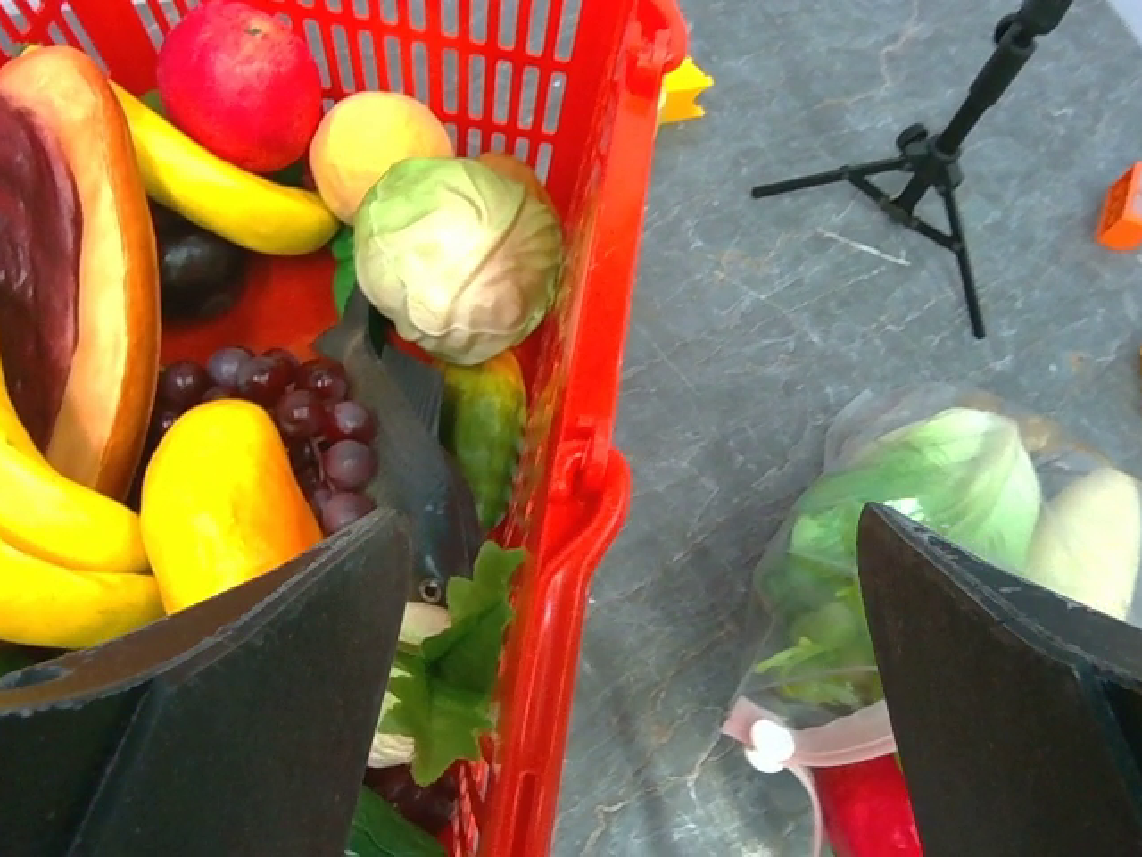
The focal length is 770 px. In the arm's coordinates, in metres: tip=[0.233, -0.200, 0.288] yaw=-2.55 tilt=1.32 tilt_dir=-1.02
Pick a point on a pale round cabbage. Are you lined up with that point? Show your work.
Pale round cabbage: pixel (454, 232)
Spot straight below the gripper: (607, 577)
Error right in the picture: about -0.057 m
Error up in the picture: about 0.168 m
Picture right, in the arm's axes = (cos(yaw), sin(yaw)) = (cos(-2.55), sin(-2.55)) = (-0.830, -0.558)
Picture up, in the arm's axes = (-sin(yaw), cos(yaw)) = (0.558, -0.830)
Move = error right * picture right + error up * picture up = -0.057 * (-0.830, -0.558) + 0.168 * (0.558, -0.830) = (0.141, -0.108) m
Target = tip + move = (0.233, -0.200) + (0.141, -0.108) = (0.374, -0.308) m
Length of the move = sqrt(0.141^2 + (-0.108)^2) = 0.178 m
Lined up (within 0.02 m)? 0.178 >= 0.02, so no
